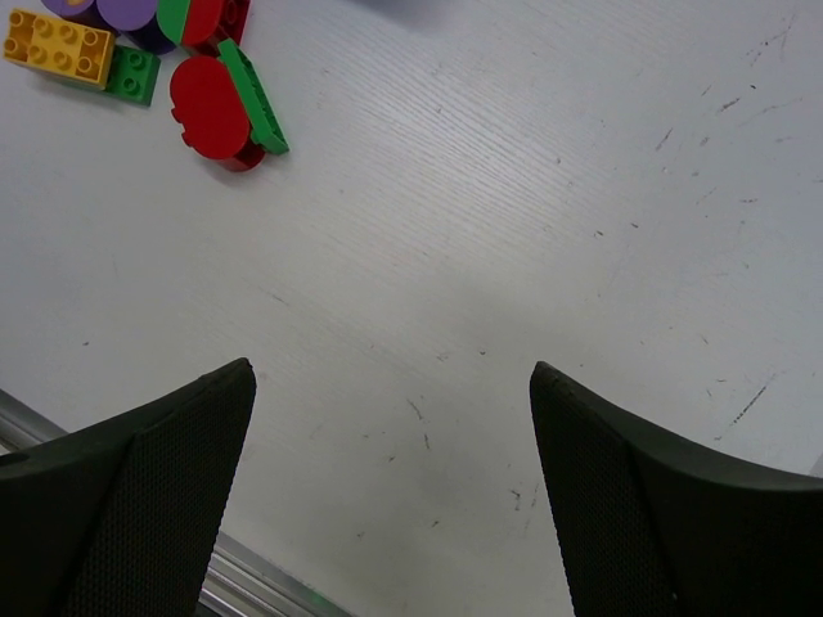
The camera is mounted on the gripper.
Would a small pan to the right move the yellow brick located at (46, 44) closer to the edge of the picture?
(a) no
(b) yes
b
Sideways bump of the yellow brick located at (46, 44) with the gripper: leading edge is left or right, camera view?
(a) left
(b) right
a
